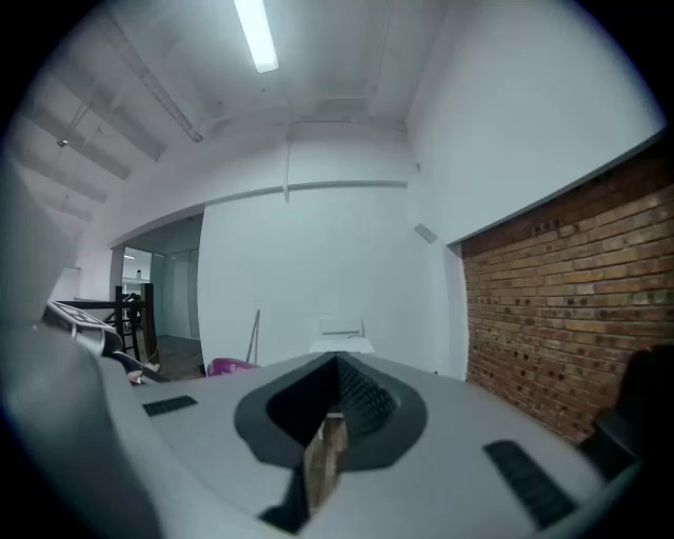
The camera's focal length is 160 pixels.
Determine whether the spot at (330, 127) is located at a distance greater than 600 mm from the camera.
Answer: Yes
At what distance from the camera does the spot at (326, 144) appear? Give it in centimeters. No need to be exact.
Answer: Its depth is about 149 cm.
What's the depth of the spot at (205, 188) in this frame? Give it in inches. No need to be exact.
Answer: It's about 55 in away.
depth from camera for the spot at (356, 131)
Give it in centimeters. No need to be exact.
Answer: About 154 cm from the camera.
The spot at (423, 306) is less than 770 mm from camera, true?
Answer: No
